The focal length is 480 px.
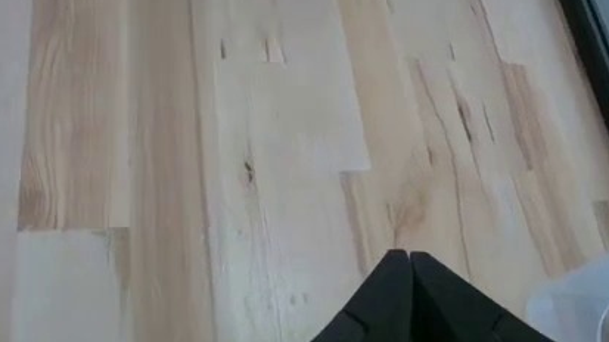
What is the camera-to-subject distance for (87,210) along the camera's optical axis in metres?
0.232

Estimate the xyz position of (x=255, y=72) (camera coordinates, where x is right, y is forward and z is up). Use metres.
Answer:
(-0.028, 0.290, 0.057)

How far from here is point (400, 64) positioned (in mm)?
329

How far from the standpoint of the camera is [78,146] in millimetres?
243

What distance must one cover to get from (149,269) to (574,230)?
276 mm

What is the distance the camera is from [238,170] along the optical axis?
262mm

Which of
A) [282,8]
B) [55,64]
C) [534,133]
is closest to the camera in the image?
[55,64]

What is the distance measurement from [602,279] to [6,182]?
0.287 m

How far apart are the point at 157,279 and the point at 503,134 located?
0.811 feet

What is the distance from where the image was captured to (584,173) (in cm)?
34.4

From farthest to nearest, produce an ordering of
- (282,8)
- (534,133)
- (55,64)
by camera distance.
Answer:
(534,133), (282,8), (55,64)

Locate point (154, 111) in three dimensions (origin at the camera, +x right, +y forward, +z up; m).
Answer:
(-0.077, 0.261, 0.031)

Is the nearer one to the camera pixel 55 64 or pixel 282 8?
pixel 55 64

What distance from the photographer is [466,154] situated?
0.316 m

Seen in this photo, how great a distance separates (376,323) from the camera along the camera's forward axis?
0.069 metres

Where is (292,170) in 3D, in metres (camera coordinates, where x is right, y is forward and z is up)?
(-0.006, 0.271, 0.000)

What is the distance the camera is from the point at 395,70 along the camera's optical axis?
1.067 feet

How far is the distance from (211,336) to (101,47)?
15.9 cm

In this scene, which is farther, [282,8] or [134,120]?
[282,8]

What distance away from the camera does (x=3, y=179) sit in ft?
0.747

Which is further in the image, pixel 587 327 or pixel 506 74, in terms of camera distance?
pixel 506 74

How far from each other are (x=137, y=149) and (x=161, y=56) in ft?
0.189
